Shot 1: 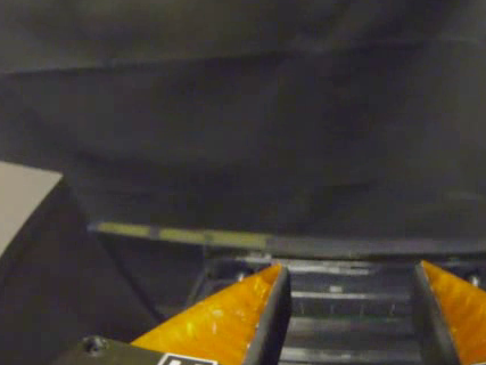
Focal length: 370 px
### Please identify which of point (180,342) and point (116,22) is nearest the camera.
Point (180,342) is the nearer one.

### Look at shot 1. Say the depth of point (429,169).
About 64.6cm from the camera.

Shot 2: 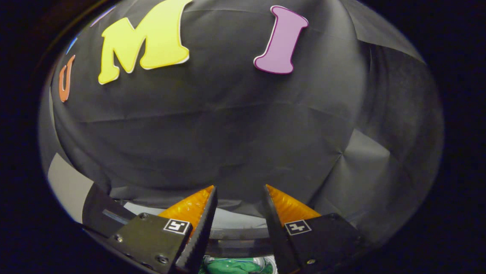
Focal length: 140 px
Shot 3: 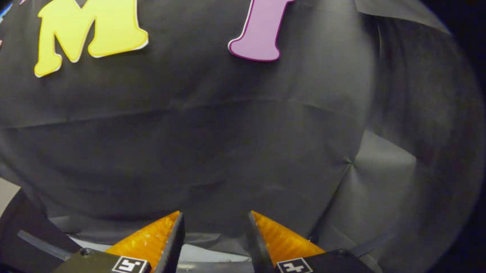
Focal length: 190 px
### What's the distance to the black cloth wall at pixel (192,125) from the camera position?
48.5cm, roughly.

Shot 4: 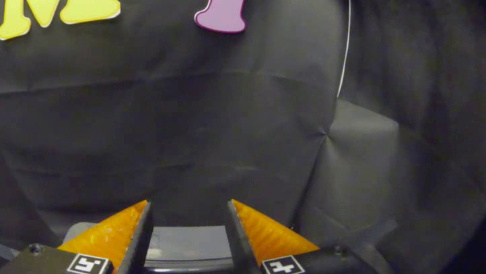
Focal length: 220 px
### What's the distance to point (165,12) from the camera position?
Somewhere near 34.7cm.

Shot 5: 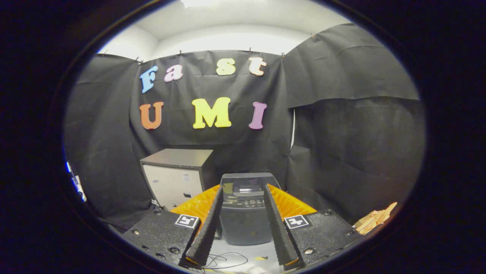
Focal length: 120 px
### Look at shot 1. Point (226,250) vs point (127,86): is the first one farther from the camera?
no

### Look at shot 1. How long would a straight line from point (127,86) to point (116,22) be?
About 13.3cm apart.

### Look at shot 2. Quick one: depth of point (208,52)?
The camera is 30.9cm from point (208,52).

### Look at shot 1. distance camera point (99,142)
About 72.5cm from the camera.

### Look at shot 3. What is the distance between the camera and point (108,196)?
Approximately 52.8cm.

